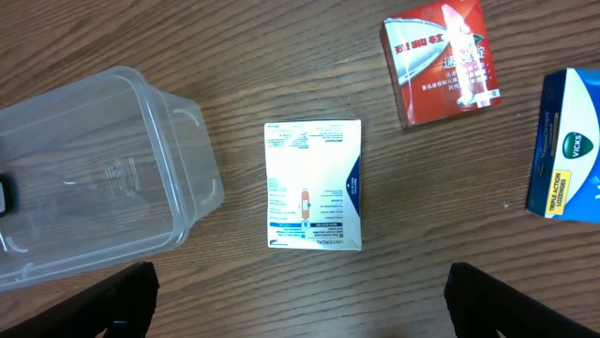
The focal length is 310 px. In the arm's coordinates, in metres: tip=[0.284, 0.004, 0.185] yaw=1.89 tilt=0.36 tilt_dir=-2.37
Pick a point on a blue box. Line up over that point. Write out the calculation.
Blue box: at (563, 198)
Going straight down, the gripper lands at: (329, 189)
Offset right in the picture ≈ 0.177 m
Offset up in the picture ≈ -0.002 m
Picture right, in the arm's axes = (cos(yaw), sin(yaw)) = (cos(1.89), sin(1.89)) = (-0.314, 0.949)
Picture up, in the arm's axes = (-sin(yaw), cos(yaw)) = (-0.949, -0.314)
Move = offset right * picture right + offset up * picture up = 0.177 * (-0.314, 0.949) + (-0.002) * (-0.949, -0.314) = (-0.054, 0.169) m
Goal = tip + move = (0.284, 0.004) + (-0.054, 0.169) = (0.230, 0.173) m
Length of the move = sqrt((-0.054)^2 + 0.169^2) = 0.177 m
Lined up already (within 0.02 m)? 0.177 >= 0.02, so no
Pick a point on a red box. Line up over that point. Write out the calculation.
Red box: at (434, 36)
Going straight down, the gripper lands at: (329, 189)
Offset right in the picture ≈ 0.078 m
Offset up in the picture ≈ 0.121 m
Picture right, in the arm's axes = (cos(yaw), sin(yaw)) = (cos(1.89), sin(1.89)) = (-0.314, 0.949)
Picture up, in the arm's axes = (-sin(yaw), cos(yaw)) = (-0.949, -0.314)
Move = offset right * picture right + offset up * picture up = 0.078 * (-0.314, 0.949) + 0.121 * (-0.949, -0.314) = (-0.139, 0.036) m
Goal = tip + move = (0.284, 0.004) + (-0.139, 0.036) = (0.145, 0.040) m
Length of the move = sqrt((-0.139)^2 + 0.036^2) = 0.144 m
Lined up already (within 0.02 m)? 0.144 >= 0.02, so no
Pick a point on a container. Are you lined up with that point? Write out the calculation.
Container: at (109, 169)
Going straight down, the gripper lands at: (329, 189)
Offset right in the picture ≈ -0.241 m
Offset up in the picture ≈ 0.006 m
Picture right, in the arm's axes = (cos(yaw), sin(yaw)) = (cos(1.89), sin(1.89)) = (-0.314, 0.949)
Picture up, in the arm's axes = (-sin(yaw), cos(yaw)) = (-0.949, -0.314)
Move = offset right * picture right + offset up * picture up = -0.241 * (-0.314, 0.949) + 0.006 * (-0.949, -0.314) = (0.070, -0.231) m
Goal = tip + move = (0.284, 0.004) + (0.070, -0.231) = (0.354, -0.227) m
Length of the move = sqrt(0.070^2 + (-0.231)^2) = 0.241 m
Lined up (within 0.02 m)? 0.241 >= 0.02, so no
